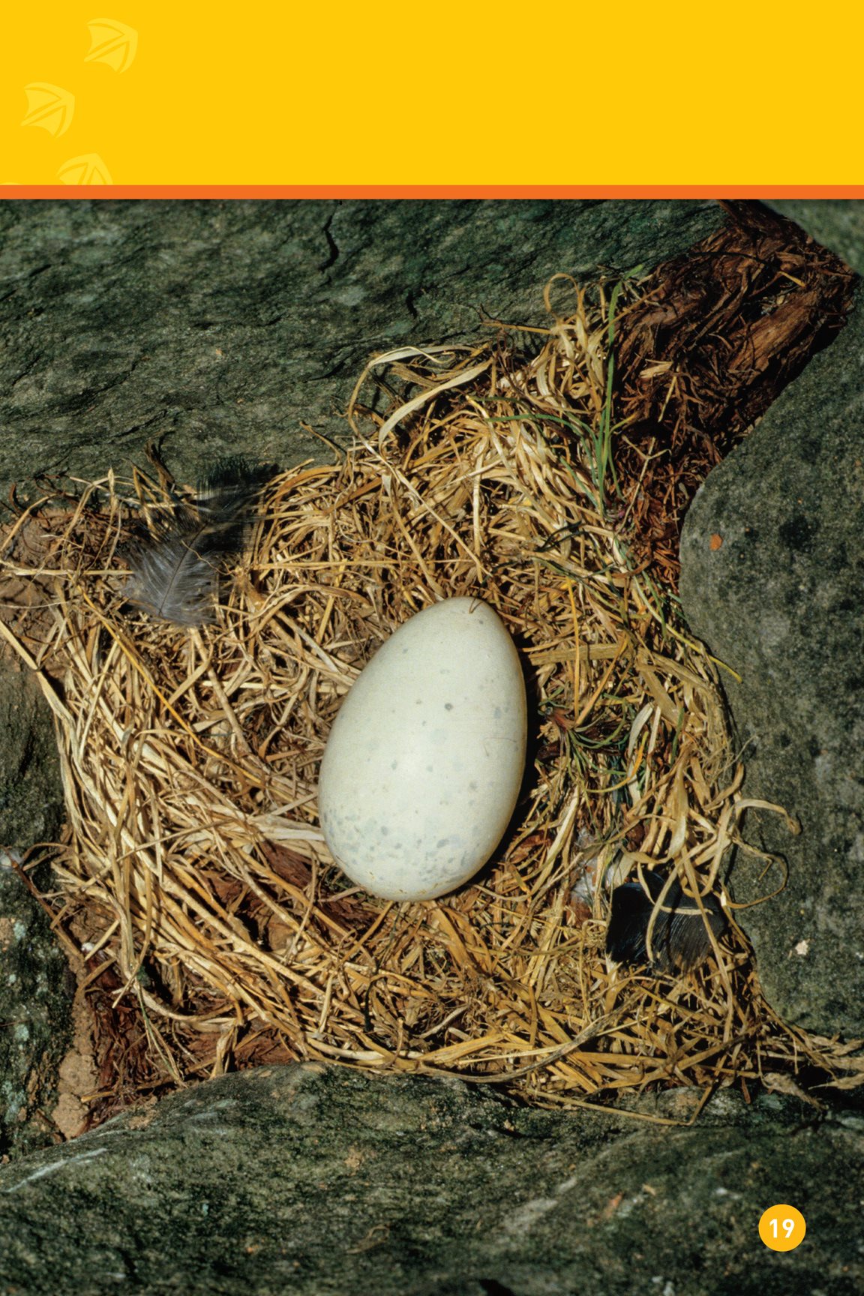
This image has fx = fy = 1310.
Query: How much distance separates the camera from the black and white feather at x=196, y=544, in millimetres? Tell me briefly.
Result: 283 mm or so.
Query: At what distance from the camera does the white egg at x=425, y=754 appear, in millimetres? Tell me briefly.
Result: Looks like 250 mm.
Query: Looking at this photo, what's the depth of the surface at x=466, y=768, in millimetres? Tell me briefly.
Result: Roughly 251 mm.
